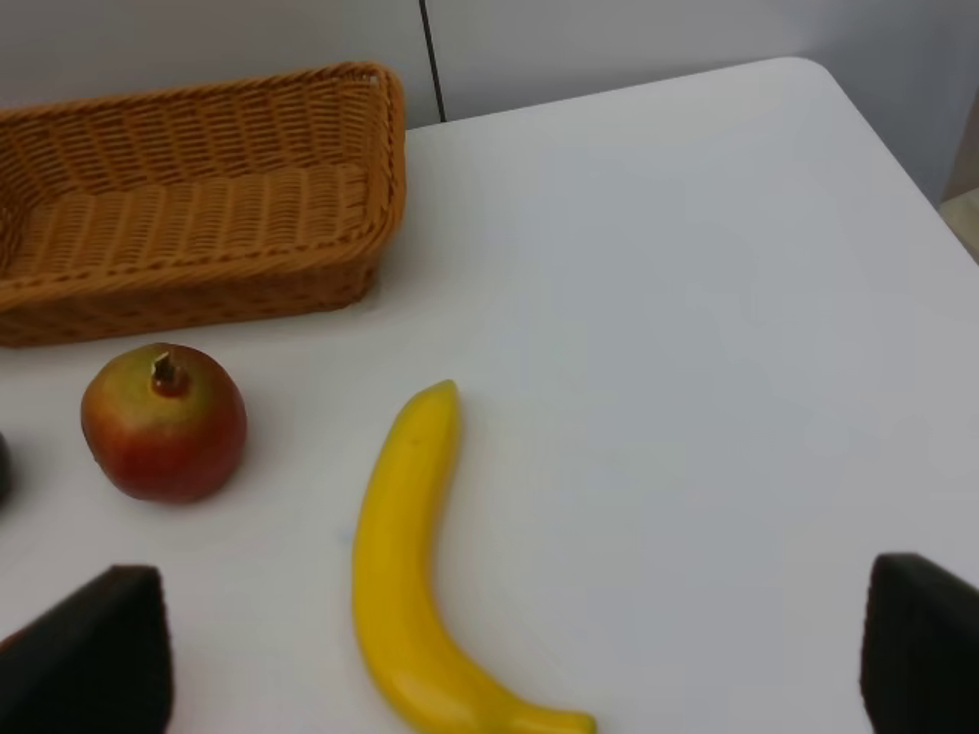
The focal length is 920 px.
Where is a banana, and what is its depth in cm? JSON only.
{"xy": [439, 691], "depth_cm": 35.3}
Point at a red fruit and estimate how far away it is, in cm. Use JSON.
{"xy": [164, 424], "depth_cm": 41.1}
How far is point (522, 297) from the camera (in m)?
0.528
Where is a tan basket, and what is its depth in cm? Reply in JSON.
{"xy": [239, 199], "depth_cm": 62.1}
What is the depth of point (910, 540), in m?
0.399
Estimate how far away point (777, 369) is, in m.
0.471
